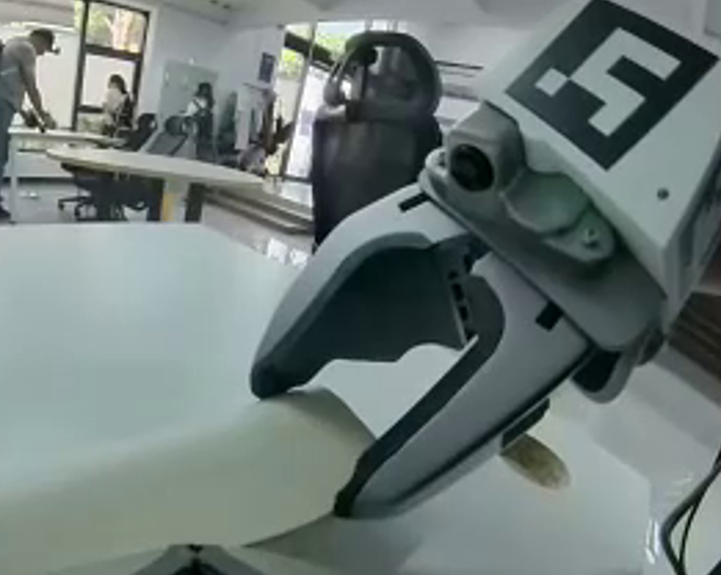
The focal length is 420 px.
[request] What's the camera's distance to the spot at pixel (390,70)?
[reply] Somewhere near 33.2 in.
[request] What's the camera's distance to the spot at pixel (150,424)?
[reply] Somewhere near 7.0 in.
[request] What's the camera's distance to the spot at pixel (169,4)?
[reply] Somewhere near 181.7 in.
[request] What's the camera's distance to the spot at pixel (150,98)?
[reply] Somewhere near 191.6 in.
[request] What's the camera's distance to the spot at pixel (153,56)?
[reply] Somewhere near 184.7 in.
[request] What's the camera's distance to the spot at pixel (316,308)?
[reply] Somewhere near 7.1 in.
